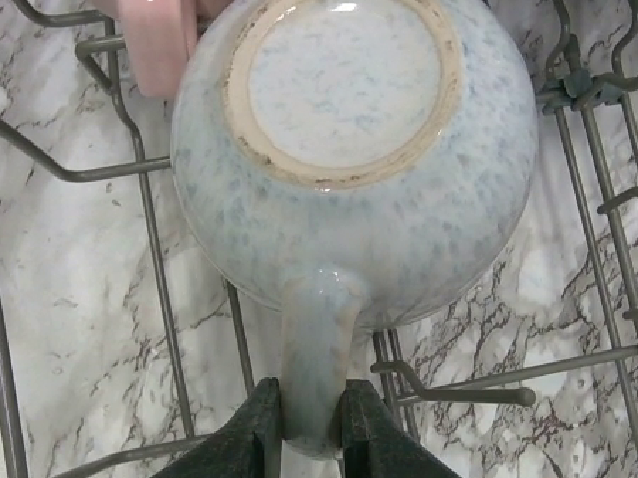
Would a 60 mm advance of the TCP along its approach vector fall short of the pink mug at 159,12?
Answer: Yes
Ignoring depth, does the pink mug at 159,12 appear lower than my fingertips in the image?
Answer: No
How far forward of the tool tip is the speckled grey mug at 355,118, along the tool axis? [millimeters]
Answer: ~29 mm
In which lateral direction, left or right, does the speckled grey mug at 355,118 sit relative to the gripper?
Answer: Right
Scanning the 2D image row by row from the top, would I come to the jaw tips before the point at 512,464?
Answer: Yes
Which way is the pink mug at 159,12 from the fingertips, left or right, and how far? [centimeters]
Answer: 4.1 cm left
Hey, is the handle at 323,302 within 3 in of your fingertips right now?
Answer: Yes
